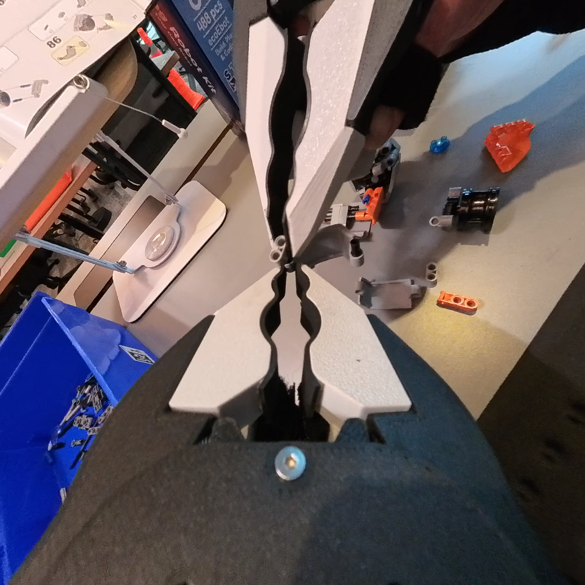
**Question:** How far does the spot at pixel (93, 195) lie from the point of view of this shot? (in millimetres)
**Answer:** Approximately 3310 mm.

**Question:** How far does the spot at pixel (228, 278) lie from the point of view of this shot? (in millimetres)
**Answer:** Roughly 298 mm from the viewpoint.

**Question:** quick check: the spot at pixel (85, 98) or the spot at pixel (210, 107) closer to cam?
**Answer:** It looks like the spot at pixel (85, 98) is nearer.

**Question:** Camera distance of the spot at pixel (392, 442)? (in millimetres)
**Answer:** I'd estimate 56 mm.

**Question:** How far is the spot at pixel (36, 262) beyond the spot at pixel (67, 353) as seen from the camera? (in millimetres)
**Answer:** 1096 mm more distance.

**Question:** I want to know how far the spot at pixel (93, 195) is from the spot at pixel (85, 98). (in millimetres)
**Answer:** I'd say 4117 mm.

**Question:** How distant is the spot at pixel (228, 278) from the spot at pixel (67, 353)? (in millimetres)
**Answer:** Roughly 245 mm in a straight line.

